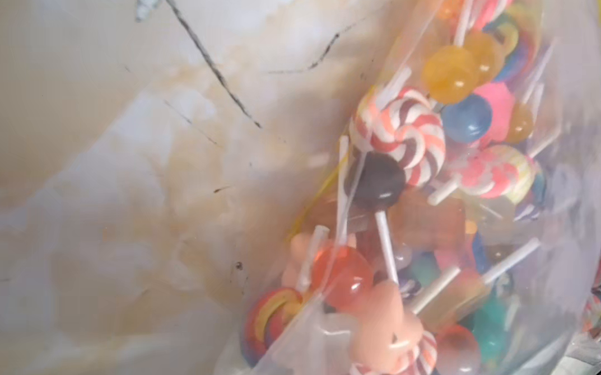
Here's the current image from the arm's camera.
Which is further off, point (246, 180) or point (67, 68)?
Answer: point (246, 180)
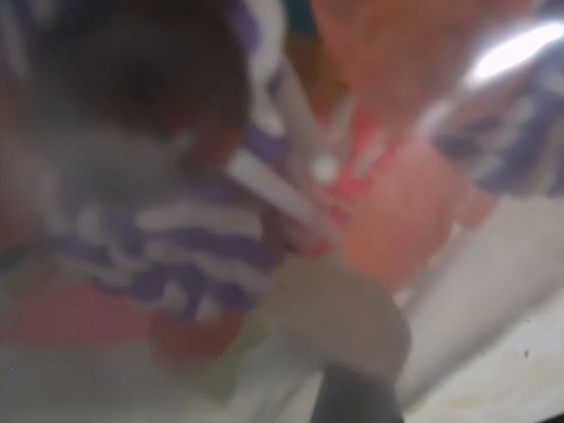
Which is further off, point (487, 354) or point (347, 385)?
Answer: point (487, 354)
